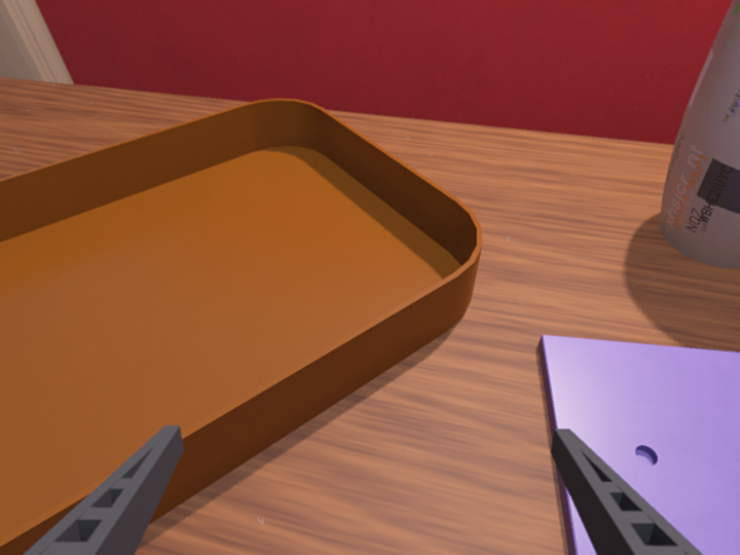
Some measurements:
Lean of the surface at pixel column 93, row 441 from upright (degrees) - 90 deg
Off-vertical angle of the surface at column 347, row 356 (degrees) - 0 deg
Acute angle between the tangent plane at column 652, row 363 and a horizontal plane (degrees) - 0 deg
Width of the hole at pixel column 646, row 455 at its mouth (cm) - 0.8 centimeters
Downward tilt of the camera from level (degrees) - 45 deg
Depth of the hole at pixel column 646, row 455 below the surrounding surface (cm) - 0.4 centimeters
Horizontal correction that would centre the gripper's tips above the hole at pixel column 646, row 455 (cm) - 10.9 centimeters
